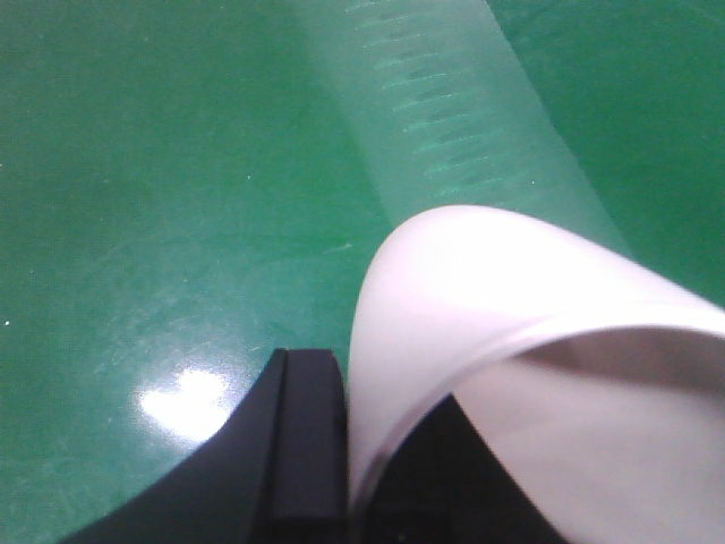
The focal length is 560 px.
checking depth order, pixel (210, 48) or pixel (573, 312) nearer the camera?
Answer: pixel (573, 312)
Where along the depth axis is pixel (425, 311), counting from the camera, in millimeters?
Answer: 104 mm
For pixel (556, 163) and pixel (563, 359), whose distance to the camera is larger?
Answer: pixel (556, 163)
